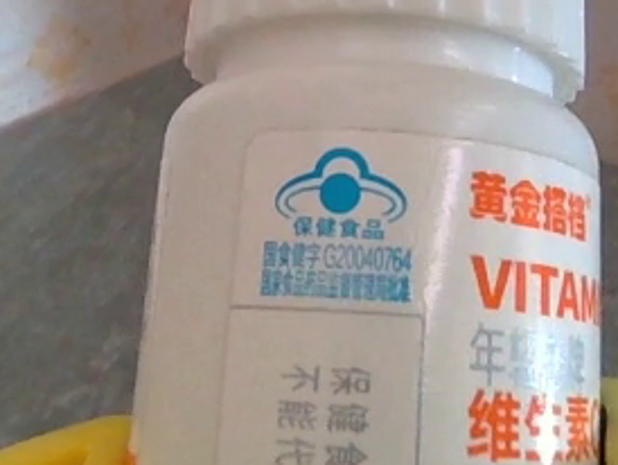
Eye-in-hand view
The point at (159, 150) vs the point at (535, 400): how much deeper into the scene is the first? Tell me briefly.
Something like 0.528 m.
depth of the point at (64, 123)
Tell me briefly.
Estimated at 0.621 m.
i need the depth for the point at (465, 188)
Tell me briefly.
Looks like 0.067 m.
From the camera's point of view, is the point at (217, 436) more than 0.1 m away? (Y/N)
N.
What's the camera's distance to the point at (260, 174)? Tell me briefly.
Looks like 0.069 m.
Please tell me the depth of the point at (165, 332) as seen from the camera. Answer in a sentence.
It's roughly 0.074 m from the lens.
